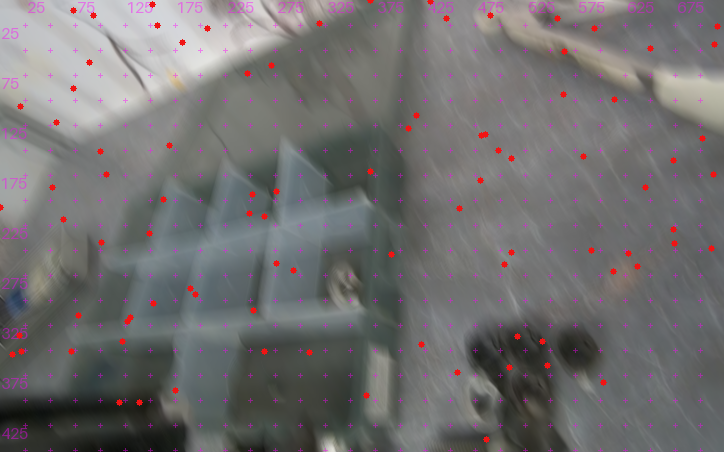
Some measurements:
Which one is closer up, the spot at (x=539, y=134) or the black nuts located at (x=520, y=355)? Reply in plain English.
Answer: Of the black nuts located at (x=520, y=355) and the spot at (x=539, y=134), the one nearer the lens is the black nuts located at (x=520, y=355).
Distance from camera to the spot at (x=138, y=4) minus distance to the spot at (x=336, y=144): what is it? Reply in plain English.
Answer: Seen from the camera, the spot at (x=138, y=4) lies further off than the spot at (x=336, y=144) by about 236 millimetres.
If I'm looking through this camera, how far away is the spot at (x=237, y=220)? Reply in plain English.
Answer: The distance between the lens and the spot at (x=237, y=220) is 360 millimetres.
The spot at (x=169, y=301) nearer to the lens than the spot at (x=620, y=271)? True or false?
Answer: False
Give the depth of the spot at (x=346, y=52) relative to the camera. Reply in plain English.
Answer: Along the camera's viewing axis, the spot at (x=346, y=52) is 428 millimetres out.
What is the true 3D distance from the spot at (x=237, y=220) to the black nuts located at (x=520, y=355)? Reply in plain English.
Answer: The distance separating the spot at (x=237, y=220) and the black nuts located at (x=520, y=355) is roughly 251 millimetres.
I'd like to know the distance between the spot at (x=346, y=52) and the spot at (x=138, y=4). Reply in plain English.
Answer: Straight-line distance, the spot at (x=346, y=52) to the spot at (x=138, y=4): 318 millimetres.
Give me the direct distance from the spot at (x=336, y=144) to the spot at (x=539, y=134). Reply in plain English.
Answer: In the real scene, the spot at (x=336, y=144) and the spot at (x=539, y=134) are separated by 154 millimetres, point to point.
